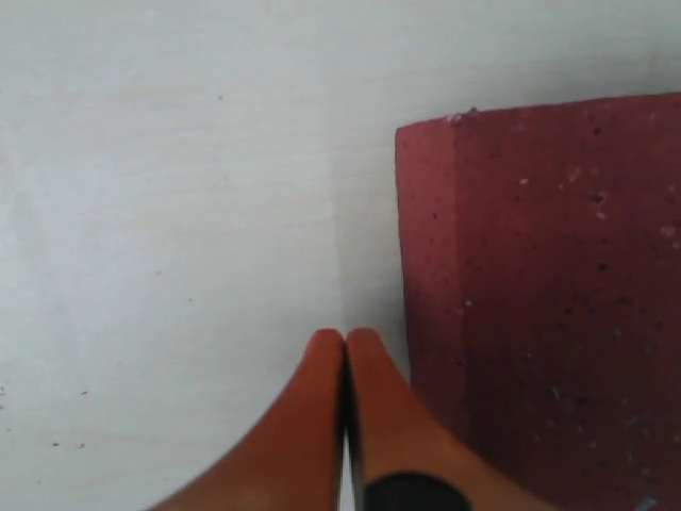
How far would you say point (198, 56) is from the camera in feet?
0.49

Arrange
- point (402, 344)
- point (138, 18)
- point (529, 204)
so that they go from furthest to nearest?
1. point (402, 344)
2. point (138, 18)
3. point (529, 204)

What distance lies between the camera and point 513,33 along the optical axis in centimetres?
16.3

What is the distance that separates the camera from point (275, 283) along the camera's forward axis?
0.527 feet

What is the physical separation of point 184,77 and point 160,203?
3.7 cm

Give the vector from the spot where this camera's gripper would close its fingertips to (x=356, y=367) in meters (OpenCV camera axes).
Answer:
(0.002, -0.007, -0.024)

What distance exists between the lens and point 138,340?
6.17 inches

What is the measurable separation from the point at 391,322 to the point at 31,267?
0.11 m

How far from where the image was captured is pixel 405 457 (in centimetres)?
6.9

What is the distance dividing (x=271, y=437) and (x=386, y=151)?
0.10m

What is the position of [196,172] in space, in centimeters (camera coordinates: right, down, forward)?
(-4.2, -1.7, 15.4)

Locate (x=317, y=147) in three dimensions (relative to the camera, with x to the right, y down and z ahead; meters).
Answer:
(-0.006, -0.025, 0.158)

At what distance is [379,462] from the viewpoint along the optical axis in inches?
2.67

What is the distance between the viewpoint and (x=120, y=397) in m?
0.16

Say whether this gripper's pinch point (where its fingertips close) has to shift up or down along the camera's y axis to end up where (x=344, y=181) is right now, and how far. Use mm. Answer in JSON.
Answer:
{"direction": "up", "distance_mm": 47}

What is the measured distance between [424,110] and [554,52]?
0.05 metres

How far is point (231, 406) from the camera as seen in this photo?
0.535 ft

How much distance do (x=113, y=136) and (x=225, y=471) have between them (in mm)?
112

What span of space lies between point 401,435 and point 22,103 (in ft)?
0.44

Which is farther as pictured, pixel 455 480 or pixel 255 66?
pixel 255 66

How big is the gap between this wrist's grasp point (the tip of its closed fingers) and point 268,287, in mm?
49

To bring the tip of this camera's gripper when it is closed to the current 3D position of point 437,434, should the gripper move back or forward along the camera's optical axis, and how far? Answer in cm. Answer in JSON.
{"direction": "back", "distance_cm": 4.5}

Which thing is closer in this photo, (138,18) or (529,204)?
(529,204)

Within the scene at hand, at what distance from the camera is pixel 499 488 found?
61 mm

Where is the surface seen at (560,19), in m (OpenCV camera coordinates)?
(0.069, -0.066, 0.165)

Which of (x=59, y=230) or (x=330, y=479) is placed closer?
(x=330, y=479)

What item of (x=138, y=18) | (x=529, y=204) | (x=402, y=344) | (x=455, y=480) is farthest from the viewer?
(x=402, y=344)
